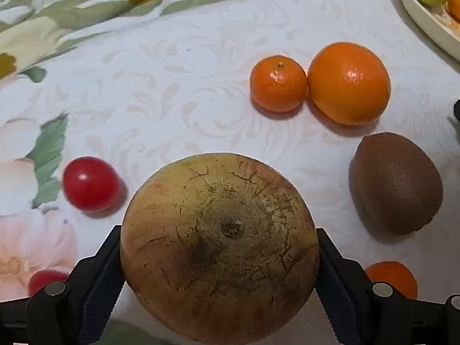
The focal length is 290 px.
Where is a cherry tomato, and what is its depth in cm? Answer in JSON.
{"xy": [89, 183], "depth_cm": 13.8}
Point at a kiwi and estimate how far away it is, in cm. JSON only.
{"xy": [394, 183], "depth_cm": 12.7}
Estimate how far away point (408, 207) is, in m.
0.122
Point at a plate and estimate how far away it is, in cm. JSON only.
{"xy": [439, 32], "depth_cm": 21.2}
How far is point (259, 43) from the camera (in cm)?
22.1
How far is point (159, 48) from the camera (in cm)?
21.7
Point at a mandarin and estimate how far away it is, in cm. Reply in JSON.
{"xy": [277, 84], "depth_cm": 16.7}
